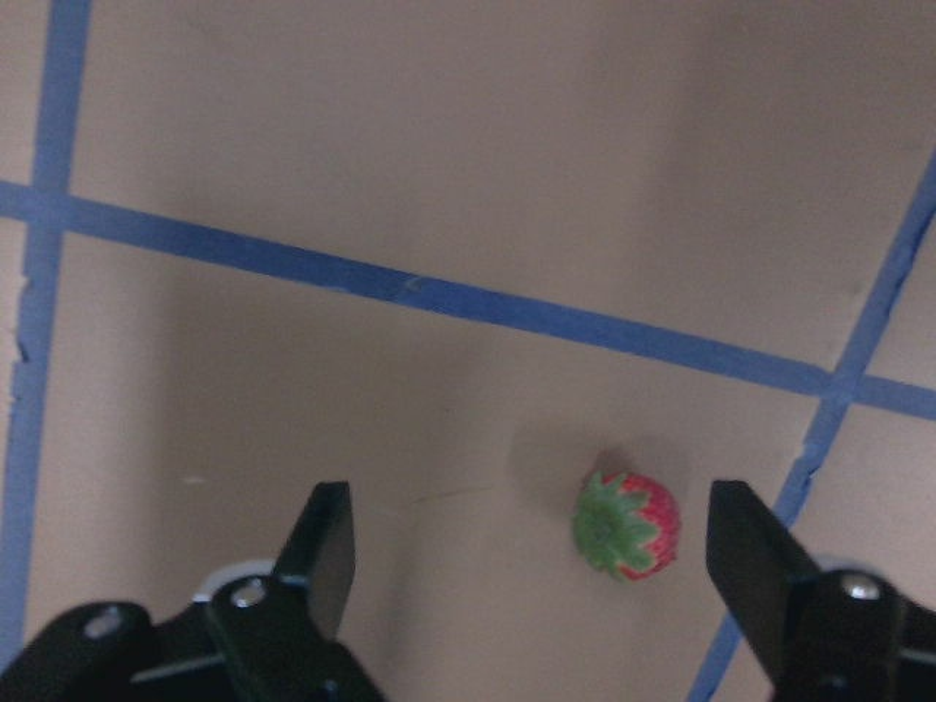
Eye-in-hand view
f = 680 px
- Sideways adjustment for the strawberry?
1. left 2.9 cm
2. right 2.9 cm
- 2.
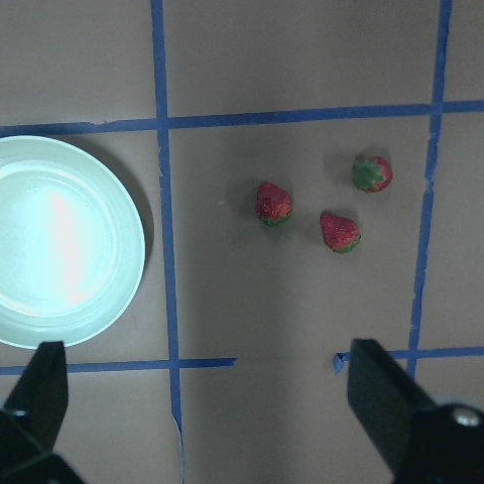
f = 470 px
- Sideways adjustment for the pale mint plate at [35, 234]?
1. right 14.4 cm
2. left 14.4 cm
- 2.
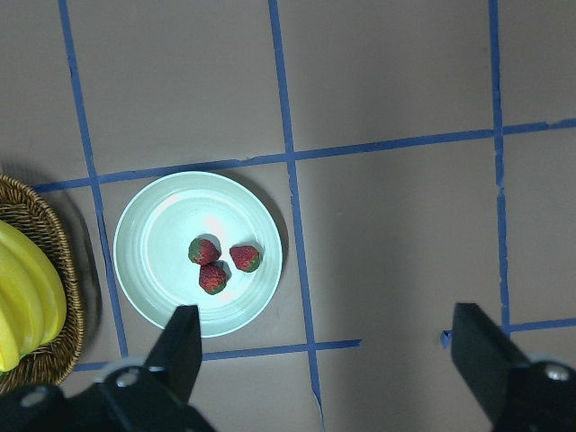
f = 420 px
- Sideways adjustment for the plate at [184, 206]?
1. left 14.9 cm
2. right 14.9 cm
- 1.
